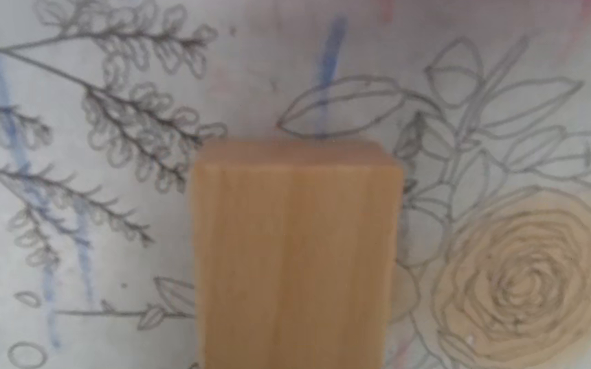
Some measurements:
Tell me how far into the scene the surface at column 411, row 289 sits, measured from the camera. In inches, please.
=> 3.5
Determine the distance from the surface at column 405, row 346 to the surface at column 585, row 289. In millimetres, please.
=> 37
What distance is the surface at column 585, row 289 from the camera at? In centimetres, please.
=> 9.2
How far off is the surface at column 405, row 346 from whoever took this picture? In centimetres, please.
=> 9.2
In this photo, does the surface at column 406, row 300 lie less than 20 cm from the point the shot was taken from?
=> Yes.
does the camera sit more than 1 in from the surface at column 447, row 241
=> Yes.
